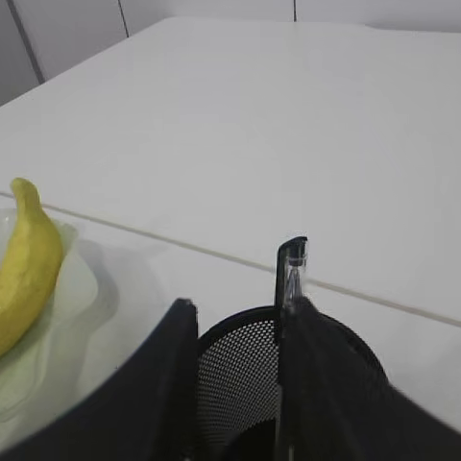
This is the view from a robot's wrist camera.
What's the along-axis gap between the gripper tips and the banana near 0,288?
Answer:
7.1 inches
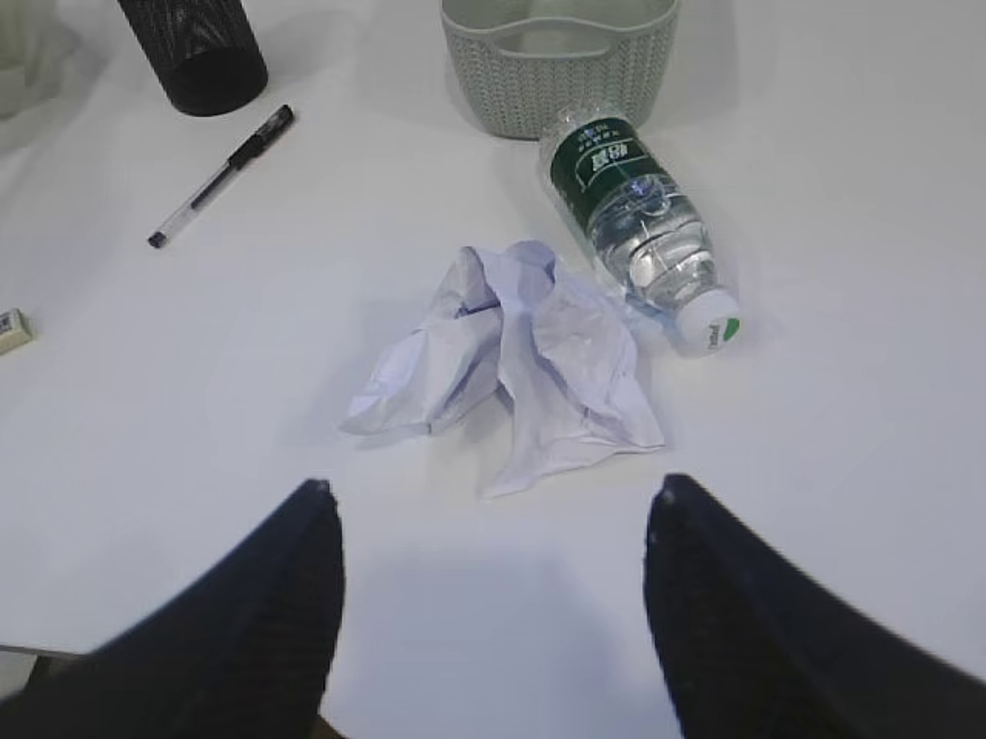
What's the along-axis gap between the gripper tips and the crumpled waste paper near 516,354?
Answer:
9.1 inches
